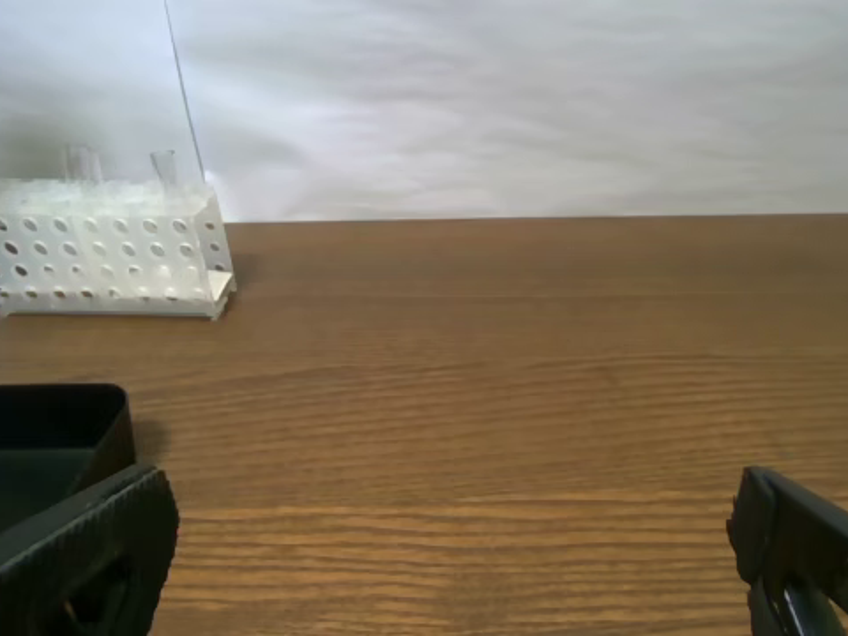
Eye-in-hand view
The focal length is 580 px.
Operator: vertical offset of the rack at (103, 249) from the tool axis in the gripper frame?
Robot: It's 8.4 cm down.
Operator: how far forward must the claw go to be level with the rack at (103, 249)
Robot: The rack at (103, 249): 33.2 cm.
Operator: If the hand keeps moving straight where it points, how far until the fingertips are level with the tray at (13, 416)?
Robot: The tray at (13, 416) is 18.6 cm ahead.
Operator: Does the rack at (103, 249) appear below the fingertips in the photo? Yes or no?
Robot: No.
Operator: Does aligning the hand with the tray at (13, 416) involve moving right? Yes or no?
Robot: No
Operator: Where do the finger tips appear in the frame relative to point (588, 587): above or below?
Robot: In the frame, the finger tips are above point (588, 587).
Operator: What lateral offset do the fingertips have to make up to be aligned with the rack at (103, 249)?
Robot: It comes to 27.0 cm to the left.
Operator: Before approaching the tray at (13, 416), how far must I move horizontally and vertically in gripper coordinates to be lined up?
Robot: You'd move 25.5 cm to the left and 12.9 cm down.
